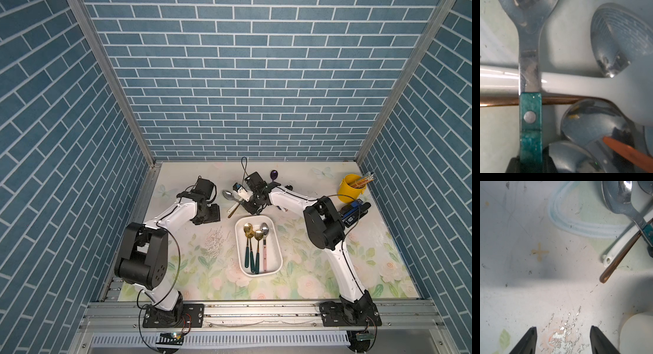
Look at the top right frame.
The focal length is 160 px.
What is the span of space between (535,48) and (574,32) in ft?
0.098

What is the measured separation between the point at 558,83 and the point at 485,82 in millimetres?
43

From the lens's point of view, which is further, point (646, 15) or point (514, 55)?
point (646, 15)

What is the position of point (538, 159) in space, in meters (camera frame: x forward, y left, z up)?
(0.089, 0.015, -0.036)

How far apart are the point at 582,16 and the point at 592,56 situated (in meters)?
0.025

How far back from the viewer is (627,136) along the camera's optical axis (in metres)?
0.107

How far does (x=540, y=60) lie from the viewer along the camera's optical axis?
100 millimetres

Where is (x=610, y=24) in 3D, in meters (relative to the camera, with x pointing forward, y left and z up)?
(0.110, -0.026, 0.037)

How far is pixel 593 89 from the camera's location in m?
0.102

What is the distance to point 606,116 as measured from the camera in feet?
0.339

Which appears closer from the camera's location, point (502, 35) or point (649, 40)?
point (502, 35)

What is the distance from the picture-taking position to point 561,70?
10.5cm

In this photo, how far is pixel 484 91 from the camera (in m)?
0.091

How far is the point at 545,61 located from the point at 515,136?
0.048m

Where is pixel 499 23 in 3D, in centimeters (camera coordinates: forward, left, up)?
(9.1, 4.1, 3.7)

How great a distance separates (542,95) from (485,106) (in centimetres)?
3.5

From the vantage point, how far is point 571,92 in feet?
0.322

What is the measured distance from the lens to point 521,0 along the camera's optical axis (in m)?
0.086

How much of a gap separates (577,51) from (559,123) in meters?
0.044

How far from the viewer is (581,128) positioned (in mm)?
100
